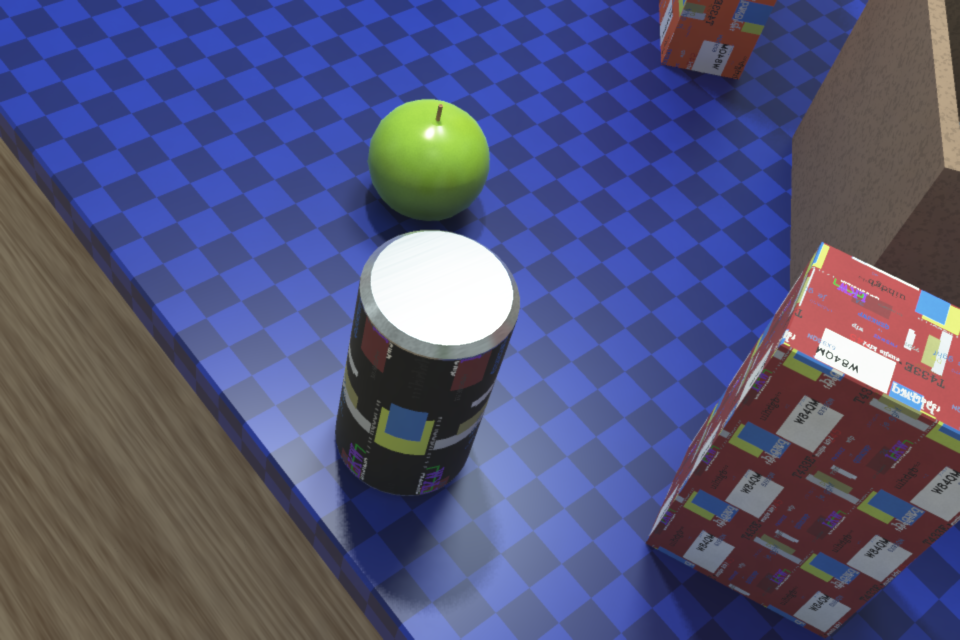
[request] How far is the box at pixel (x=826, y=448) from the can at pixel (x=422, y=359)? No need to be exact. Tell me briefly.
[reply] Looks like 161 mm.
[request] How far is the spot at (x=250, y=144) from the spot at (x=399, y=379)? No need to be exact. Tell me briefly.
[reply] Looks like 250 mm.
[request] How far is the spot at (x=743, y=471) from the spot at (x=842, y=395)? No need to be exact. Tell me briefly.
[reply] Looks like 71 mm.
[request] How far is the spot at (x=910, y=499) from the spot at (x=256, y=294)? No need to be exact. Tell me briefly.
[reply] Looks like 330 mm.
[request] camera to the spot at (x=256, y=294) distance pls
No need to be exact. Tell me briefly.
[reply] 599 mm.
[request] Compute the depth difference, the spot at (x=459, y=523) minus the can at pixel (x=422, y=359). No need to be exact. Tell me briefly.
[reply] Approximately 90 mm.
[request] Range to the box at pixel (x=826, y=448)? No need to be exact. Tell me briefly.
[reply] Looks like 450 mm.
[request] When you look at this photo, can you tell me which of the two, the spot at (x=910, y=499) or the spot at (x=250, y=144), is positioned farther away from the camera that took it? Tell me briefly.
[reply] The spot at (x=250, y=144) is the more distant one.
